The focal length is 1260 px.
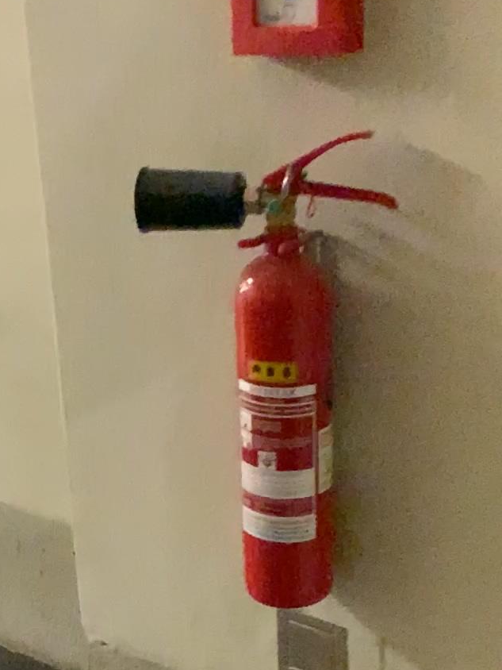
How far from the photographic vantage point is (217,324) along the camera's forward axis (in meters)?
1.51

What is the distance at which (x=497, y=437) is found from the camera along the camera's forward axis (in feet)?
4.37

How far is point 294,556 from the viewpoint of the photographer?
1451 mm

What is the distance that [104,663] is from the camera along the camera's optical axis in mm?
1798

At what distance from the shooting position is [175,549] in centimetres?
165

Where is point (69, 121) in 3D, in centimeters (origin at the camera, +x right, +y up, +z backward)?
(-22, 26, -155)

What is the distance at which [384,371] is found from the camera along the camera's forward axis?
1382mm

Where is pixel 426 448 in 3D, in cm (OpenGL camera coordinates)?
(19, -12, -138)

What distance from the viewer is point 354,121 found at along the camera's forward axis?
1.33 meters

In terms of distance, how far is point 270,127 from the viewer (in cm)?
139

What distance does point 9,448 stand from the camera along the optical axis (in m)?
2.21
